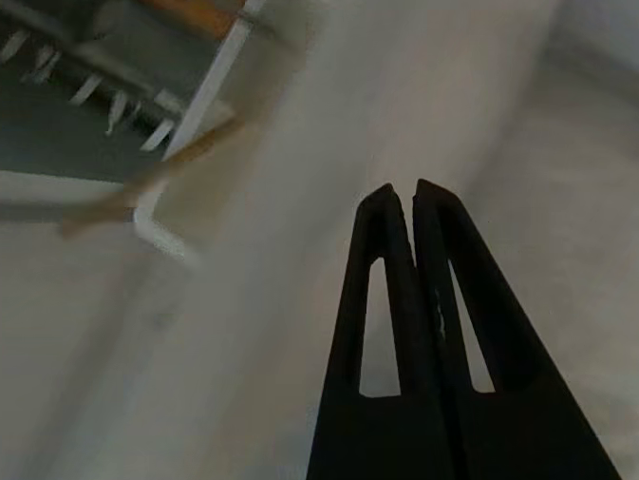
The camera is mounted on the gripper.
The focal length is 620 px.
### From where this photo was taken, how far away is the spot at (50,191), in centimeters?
36.8 centimeters.

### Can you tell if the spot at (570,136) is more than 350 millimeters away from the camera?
yep

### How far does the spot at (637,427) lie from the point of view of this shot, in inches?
The camera is 32.4 inches from the spot at (637,427).

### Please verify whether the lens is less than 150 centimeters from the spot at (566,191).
yep

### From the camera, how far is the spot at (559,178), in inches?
That's 33.4 inches.

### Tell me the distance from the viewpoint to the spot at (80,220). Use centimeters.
That's 41.2 centimeters.

